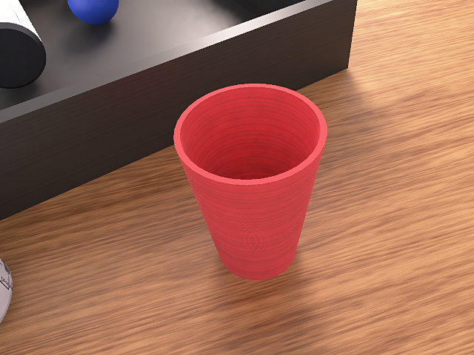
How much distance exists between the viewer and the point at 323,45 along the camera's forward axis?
0.369m

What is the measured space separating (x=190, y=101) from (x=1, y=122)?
13.3cm

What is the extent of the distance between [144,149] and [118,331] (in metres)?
0.145

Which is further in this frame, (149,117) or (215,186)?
(149,117)

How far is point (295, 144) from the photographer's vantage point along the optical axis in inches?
9.21

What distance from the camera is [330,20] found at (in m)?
0.355

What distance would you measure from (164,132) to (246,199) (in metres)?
0.168

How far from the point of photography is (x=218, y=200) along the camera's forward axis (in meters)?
0.193

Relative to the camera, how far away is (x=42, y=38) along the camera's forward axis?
48.4 cm

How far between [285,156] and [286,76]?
0.479 feet

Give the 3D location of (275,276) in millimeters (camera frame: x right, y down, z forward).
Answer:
(24, 61, 259)

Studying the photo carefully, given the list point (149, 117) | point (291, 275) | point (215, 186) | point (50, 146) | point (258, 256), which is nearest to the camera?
point (215, 186)

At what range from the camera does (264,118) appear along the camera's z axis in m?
0.236

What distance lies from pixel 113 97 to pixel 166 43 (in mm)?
188

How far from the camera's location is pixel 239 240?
0.719ft

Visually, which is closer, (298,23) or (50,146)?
(50,146)

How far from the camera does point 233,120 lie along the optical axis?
0.237m

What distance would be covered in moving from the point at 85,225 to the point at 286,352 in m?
0.163

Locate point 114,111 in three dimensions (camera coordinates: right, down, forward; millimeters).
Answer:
(-88, -47, 299)

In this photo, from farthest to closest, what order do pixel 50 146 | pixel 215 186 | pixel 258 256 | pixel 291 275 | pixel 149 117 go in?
1. pixel 149 117
2. pixel 50 146
3. pixel 291 275
4. pixel 258 256
5. pixel 215 186

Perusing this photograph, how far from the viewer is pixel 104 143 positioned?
312 millimetres

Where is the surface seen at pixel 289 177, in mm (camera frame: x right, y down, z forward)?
(23, 0, 179)

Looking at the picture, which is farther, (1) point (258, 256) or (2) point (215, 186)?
(1) point (258, 256)
